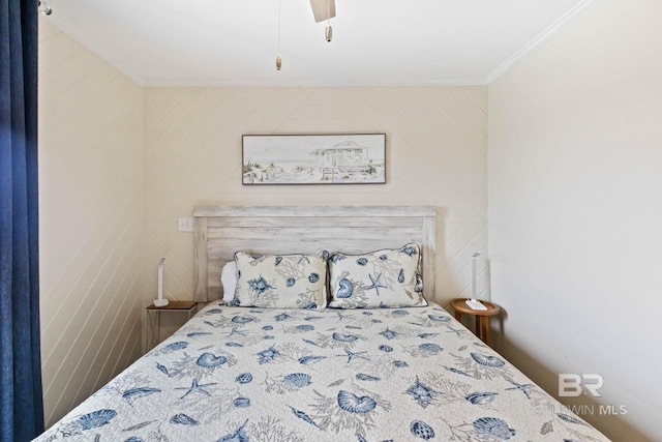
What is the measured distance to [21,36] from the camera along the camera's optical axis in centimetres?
139

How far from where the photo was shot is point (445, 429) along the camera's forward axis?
0.98 m

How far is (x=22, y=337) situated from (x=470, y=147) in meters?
3.04

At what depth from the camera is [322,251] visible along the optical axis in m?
2.54

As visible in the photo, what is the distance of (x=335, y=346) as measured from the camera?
5.31 feet

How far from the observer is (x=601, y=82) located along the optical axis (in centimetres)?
152

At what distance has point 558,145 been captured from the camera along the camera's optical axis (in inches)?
71.0

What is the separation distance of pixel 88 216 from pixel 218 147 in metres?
1.05

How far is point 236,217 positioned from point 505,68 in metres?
2.38

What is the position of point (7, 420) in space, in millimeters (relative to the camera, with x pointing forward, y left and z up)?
(1288, 1354, -836)

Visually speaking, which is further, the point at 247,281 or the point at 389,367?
the point at 247,281

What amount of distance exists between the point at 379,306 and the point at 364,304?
111 millimetres

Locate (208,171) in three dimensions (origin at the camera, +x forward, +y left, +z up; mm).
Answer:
(2588, 1031, 418)

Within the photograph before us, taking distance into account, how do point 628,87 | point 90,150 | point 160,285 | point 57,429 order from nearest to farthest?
point 57,429 → point 628,87 → point 90,150 → point 160,285

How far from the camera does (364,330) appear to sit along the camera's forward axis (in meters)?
1.83

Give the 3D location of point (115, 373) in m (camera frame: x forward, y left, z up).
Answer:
(2.29, 1.61, -1.13)

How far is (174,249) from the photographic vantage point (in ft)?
8.50

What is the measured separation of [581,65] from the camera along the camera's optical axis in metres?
1.63

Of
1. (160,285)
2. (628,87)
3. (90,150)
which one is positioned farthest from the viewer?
(160,285)

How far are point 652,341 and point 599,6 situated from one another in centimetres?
159

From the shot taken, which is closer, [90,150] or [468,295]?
[90,150]

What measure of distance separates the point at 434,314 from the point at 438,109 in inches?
65.1

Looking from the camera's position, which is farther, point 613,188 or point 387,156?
point 387,156
